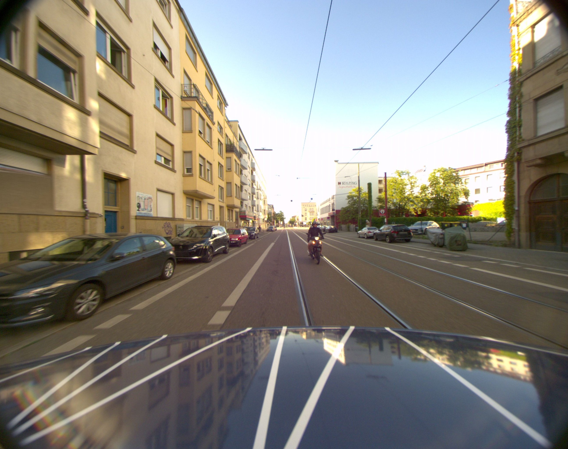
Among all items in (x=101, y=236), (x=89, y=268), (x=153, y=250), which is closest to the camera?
(x=89, y=268)

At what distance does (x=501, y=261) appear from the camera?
8.60 meters

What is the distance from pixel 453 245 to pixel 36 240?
17.4 m

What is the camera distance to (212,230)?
10110 millimetres

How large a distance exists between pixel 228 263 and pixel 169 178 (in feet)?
24.9

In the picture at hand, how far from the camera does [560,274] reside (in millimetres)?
6424

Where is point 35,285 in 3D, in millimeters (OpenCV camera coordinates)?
(-3906, 914, 3117)

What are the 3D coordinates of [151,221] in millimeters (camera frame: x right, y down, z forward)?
(-7308, -307, 10929)

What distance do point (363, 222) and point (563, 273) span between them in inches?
1041

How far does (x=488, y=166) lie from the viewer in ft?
163

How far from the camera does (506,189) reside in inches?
442

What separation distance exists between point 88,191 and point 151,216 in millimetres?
3592

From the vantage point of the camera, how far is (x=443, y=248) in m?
12.3

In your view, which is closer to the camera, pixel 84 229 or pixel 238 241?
pixel 84 229

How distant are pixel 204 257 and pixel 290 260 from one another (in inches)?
150

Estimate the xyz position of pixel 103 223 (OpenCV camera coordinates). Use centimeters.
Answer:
(-745, -11, 817)

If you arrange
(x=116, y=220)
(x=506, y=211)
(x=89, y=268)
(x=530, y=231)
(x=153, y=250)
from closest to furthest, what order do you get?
(x=89, y=268) → (x=153, y=250) → (x=116, y=220) → (x=530, y=231) → (x=506, y=211)

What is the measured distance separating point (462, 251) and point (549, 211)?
13.6 ft

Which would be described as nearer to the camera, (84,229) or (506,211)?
(84,229)

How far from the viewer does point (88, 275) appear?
3.65 metres

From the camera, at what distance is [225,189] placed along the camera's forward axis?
2428cm

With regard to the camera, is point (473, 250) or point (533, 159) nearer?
point (533, 159)

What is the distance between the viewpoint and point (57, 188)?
650 cm
